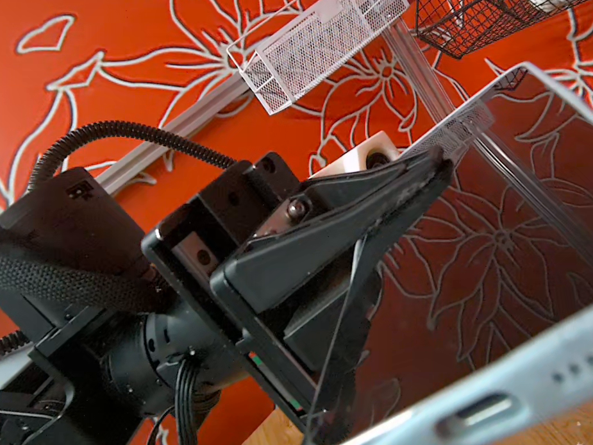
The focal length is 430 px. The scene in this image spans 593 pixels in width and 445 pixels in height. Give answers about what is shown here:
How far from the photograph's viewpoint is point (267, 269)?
0.496ft

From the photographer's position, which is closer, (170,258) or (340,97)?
(170,258)

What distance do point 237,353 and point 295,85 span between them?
0.50 metres

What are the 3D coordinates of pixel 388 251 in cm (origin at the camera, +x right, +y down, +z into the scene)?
(2.8, 0.8, 12.7)

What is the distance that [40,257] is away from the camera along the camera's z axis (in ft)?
0.68

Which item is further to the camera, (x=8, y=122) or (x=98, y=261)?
(x=8, y=122)

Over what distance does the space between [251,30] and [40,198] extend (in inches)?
23.77

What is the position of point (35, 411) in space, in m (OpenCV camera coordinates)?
(-0.119, 0.082, 0.227)

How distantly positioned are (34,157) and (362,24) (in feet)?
1.70

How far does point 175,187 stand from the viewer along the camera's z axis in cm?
72.4

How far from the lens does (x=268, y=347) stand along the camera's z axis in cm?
16.2

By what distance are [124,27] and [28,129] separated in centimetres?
19.5

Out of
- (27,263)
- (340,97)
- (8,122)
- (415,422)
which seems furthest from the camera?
(340,97)

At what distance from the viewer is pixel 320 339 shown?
0.16 meters

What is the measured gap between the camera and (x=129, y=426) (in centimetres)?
23.4

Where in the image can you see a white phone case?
(488, 403)

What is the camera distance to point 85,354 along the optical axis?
23.5 centimetres

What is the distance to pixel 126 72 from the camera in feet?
2.28
